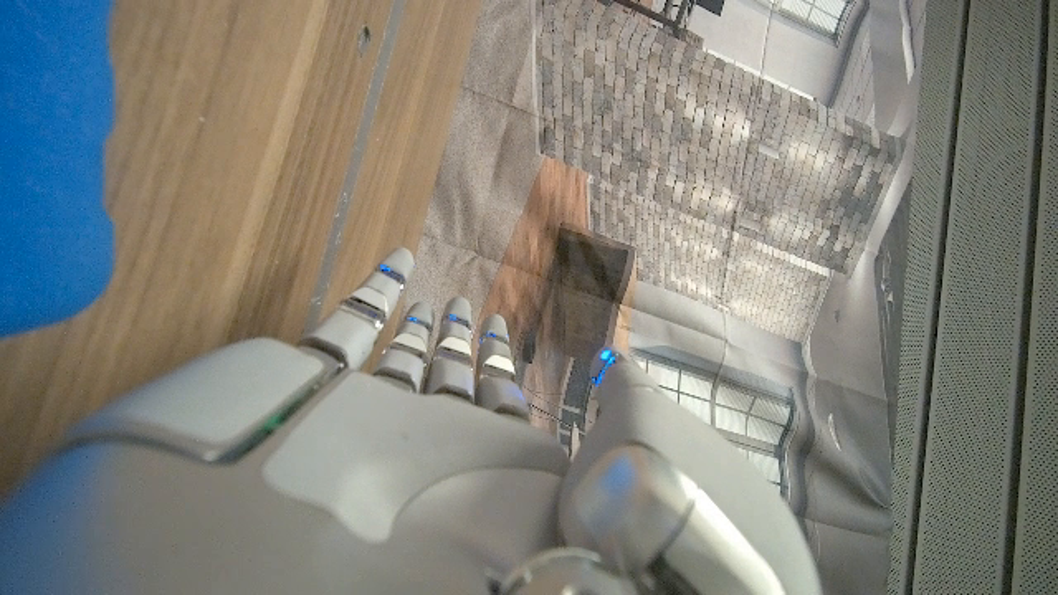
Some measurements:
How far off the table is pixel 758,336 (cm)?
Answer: 53.7
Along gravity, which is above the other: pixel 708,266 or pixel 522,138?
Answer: pixel 708,266
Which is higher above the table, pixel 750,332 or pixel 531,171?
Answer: pixel 750,332
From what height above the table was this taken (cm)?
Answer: 10.1
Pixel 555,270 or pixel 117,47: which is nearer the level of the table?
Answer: pixel 117,47
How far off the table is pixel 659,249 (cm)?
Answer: 34.7
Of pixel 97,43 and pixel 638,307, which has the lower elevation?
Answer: pixel 97,43
